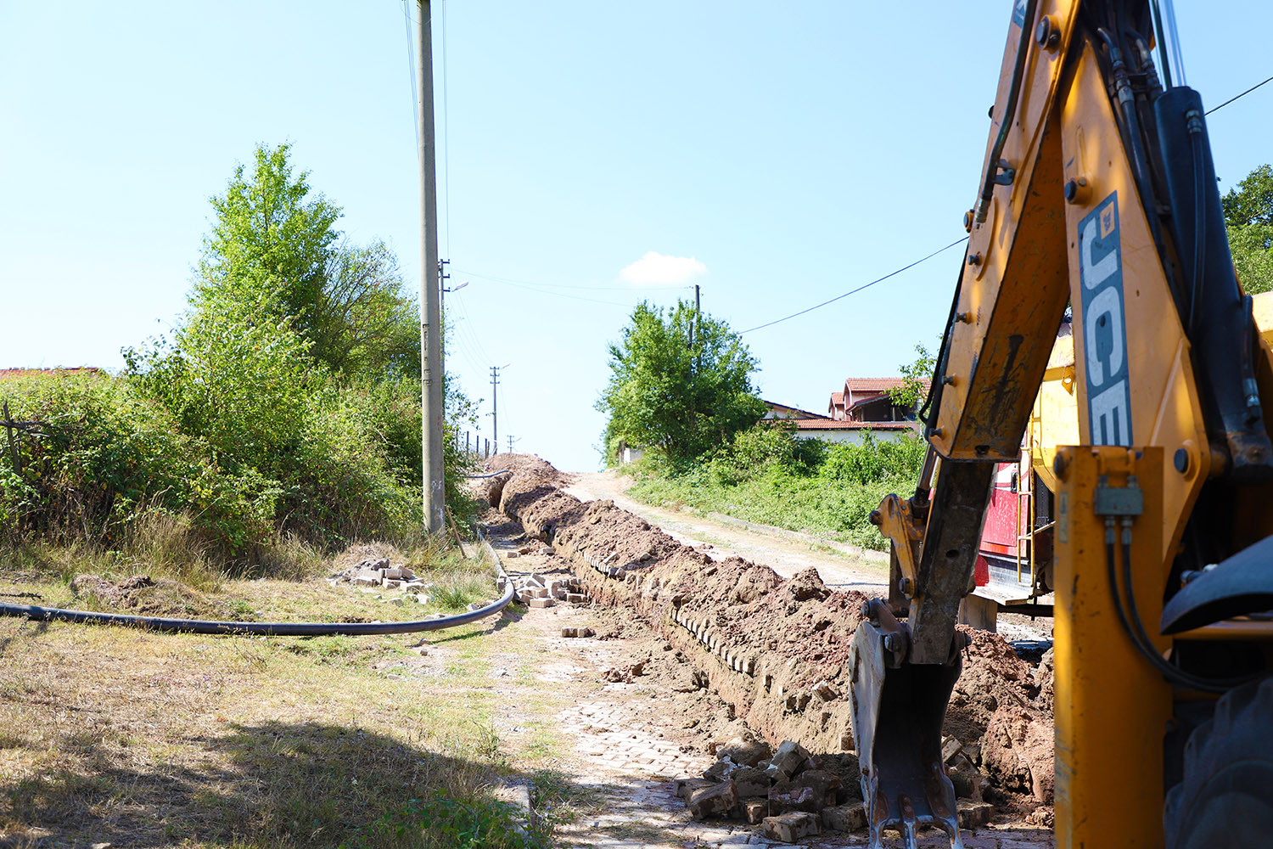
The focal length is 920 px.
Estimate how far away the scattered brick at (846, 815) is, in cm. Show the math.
Opposite edges: (821, 817), (866, 817)
Physical size: about 23.9 cm
Size in pixels = 866 - 821 = 45 px
Depth = focal length * physical size / size in pixels = 920 * 23.9 / 45 = 488.6 cm
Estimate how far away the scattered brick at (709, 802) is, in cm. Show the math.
Opposite edges: (687, 806), (737, 791)
Physical size: about 28.1 cm
Size in pixels = sqrt((737 - 687)^2 + (806 - 791)^2) = 52 px
Depth = focal length * physical size / size in pixels = 920 * 28.1 / 52 = 497.2 cm
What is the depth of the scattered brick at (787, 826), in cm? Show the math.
Opposite edges: (763, 832), (819, 822)
Physical size: about 29.3 cm
Size in pixels = sqrt((819 - 763)^2 + (832 - 822)^2) = 57 px
Depth = focal length * physical size / size in pixels = 920 * 29.3 / 57 = 472.9 cm
